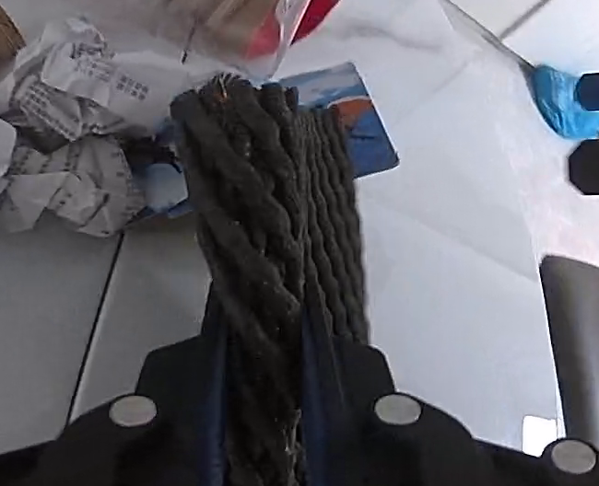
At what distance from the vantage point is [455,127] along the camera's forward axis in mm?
337

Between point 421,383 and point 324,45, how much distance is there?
0.18 metres

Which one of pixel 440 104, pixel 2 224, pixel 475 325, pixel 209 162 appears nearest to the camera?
pixel 209 162

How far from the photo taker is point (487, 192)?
1.080 ft

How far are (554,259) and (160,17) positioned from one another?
94.5 centimetres

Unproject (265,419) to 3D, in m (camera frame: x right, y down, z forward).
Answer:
(-0.006, 0.034, 0.105)

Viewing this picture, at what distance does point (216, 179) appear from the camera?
0.10 m

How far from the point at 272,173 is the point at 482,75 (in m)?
2.21

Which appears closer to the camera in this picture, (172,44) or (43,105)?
(43,105)

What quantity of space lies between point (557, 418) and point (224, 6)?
0.28 meters

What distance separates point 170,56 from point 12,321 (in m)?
0.13

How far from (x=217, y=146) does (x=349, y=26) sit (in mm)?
246

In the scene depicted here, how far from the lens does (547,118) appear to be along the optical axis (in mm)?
2269

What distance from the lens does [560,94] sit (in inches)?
88.32

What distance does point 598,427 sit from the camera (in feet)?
2.80

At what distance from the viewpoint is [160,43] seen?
0.23 meters

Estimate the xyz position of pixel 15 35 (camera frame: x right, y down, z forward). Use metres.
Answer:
(-0.106, -0.075, 0.182)

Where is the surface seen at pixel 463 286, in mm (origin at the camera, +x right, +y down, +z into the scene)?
(84, 24, 282)

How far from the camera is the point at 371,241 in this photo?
0.26m

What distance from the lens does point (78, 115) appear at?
0.14 meters

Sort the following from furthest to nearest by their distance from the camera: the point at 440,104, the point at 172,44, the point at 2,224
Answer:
the point at 440,104 → the point at 172,44 → the point at 2,224

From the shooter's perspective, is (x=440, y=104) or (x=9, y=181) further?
(x=440, y=104)

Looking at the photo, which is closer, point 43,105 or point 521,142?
point 43,105
